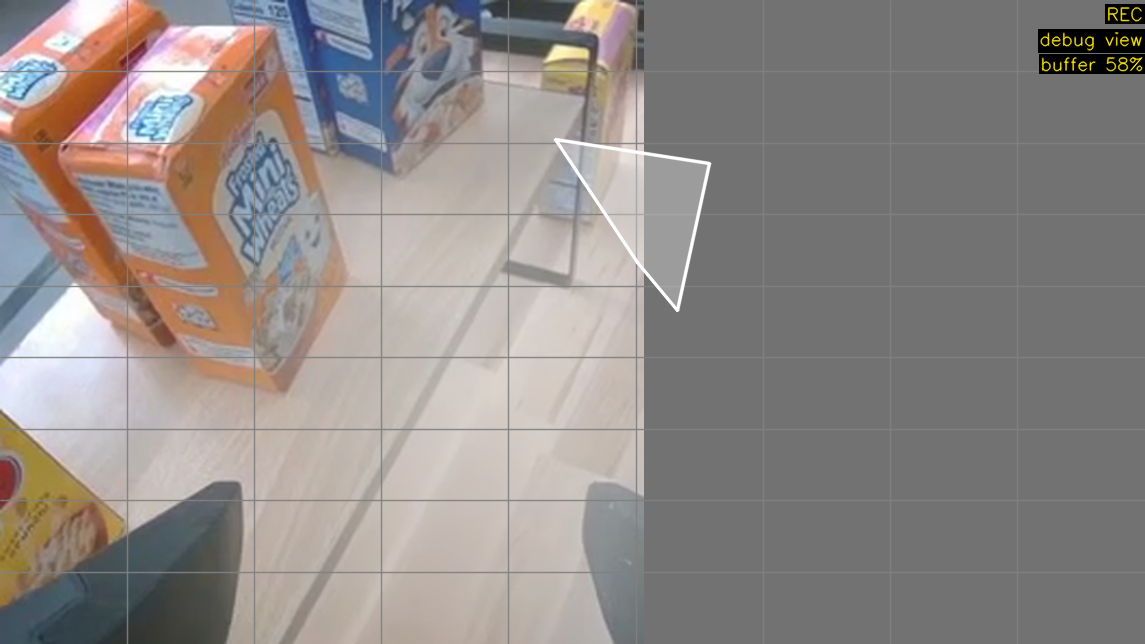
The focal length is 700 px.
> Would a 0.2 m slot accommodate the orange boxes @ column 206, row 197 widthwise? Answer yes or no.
Yes.
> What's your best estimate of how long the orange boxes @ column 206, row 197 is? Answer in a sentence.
End to end, the orange boxes @ column 206, row 197 spans about 0.125 m.
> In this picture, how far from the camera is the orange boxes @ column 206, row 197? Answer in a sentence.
The orange boxes @ column 206, row 197 is at a depth of 0.220 m.
